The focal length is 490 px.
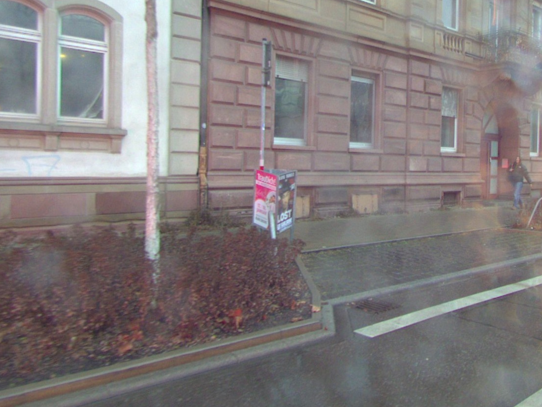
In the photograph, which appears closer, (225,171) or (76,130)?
(76,130)

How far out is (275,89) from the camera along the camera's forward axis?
417 inches

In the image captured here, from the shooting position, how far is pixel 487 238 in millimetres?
9745

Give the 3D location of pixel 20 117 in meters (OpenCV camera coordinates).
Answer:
(-3.99, -1.35, 8.25)

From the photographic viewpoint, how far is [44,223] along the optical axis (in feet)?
27.5

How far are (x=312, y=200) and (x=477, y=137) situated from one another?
6795 mm

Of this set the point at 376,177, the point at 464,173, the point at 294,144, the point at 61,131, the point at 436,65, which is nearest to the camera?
the point at 61,131

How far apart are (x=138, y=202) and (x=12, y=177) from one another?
78.7 inches

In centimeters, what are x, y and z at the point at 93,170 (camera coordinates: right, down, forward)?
(-303, -56, 880)

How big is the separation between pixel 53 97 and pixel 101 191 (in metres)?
1.66

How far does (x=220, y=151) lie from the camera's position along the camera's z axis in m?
9.93

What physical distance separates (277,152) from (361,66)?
3362 mm

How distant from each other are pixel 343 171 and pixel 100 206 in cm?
564

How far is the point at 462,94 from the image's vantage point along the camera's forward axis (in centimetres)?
1448

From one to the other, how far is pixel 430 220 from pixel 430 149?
112 inches

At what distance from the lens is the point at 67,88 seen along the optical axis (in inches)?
340

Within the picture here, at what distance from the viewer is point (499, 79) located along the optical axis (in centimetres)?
1472

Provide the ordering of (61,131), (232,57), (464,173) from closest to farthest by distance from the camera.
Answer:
1. (61,131)
2. (232,57)
3. (464,173)

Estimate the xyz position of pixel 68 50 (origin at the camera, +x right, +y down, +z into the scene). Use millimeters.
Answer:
(-3411, -2517, 8562)

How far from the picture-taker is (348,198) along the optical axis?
11926mm

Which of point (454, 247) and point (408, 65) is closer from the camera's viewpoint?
point (454, 247)

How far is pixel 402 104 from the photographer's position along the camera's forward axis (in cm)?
1288

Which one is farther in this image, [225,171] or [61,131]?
[225,171]
